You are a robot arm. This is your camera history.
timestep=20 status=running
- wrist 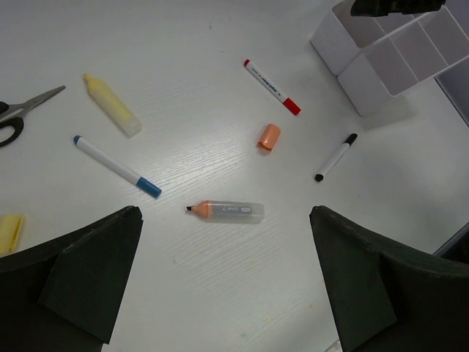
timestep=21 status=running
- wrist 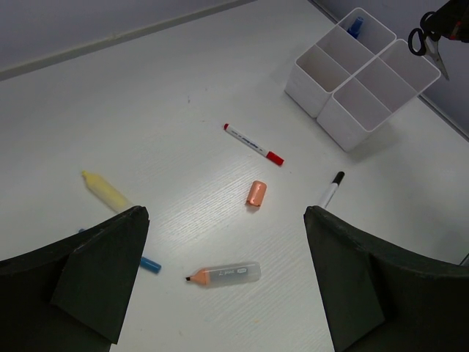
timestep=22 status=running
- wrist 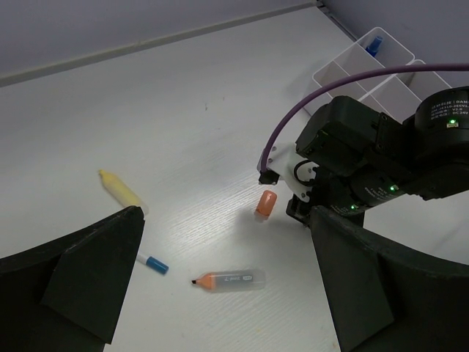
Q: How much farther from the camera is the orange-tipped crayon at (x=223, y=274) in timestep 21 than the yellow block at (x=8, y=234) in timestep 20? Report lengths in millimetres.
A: 106 millimetres
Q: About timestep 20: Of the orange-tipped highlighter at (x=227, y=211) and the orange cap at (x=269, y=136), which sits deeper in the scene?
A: The orange cap
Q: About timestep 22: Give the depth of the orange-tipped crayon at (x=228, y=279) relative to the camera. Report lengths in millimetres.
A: Around 394 millimetres
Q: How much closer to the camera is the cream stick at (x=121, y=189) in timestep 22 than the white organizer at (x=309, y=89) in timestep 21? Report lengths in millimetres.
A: 97 millimetres
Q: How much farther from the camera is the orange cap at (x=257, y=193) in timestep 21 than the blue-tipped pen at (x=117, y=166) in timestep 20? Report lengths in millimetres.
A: 103 millimetres
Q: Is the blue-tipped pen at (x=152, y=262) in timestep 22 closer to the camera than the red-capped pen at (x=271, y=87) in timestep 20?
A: Yep
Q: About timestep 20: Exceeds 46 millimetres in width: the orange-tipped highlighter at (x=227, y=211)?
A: Nope
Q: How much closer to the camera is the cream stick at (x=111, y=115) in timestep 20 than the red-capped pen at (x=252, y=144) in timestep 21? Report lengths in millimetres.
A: 138 millimetres
